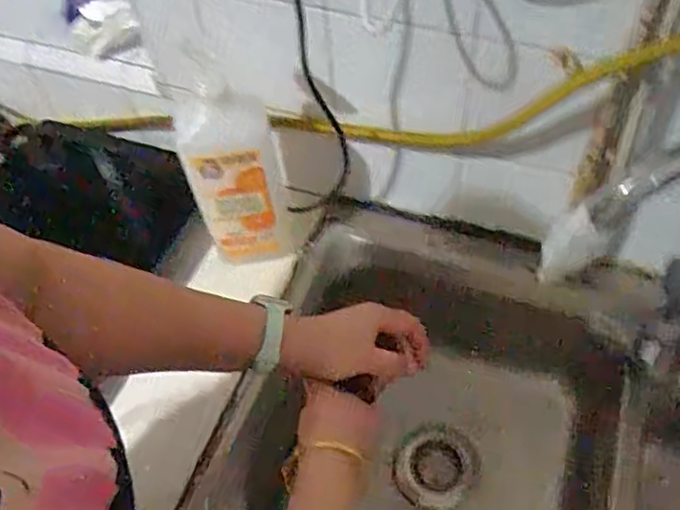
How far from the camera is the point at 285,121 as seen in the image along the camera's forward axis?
733mm

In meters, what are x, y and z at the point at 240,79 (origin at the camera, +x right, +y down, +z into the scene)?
(-0.113, -0.200, 0.720)

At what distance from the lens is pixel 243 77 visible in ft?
2.351

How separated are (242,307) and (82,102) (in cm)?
50.7

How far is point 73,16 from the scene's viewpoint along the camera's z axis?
855 mm

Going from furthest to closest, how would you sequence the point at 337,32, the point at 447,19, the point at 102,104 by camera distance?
1. the point at 102,104
2. the point at 337,32
3. the point at 447,19

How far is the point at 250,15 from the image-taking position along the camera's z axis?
0.645 meters

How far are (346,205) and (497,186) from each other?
7.43 inches

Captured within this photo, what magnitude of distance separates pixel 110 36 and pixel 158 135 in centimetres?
13.5

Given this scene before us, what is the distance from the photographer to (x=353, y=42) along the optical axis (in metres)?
0.634

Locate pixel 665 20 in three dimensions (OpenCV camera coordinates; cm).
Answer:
(28.6, -20.6, 53.5)

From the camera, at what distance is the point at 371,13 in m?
0.591

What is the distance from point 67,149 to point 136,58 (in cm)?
19.9

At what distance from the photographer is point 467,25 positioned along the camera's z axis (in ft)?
1.872

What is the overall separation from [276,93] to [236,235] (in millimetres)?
175

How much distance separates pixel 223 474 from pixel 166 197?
1.421 ft

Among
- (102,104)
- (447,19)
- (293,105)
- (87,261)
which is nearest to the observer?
(87,261)

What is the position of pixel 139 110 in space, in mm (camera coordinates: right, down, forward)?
(-262, -190, 839)

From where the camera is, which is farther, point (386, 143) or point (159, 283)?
point (386, 143)

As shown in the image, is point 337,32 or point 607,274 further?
point 607,274

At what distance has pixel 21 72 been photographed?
0.891 m

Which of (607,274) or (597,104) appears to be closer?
(597,104)

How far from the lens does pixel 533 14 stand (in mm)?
565
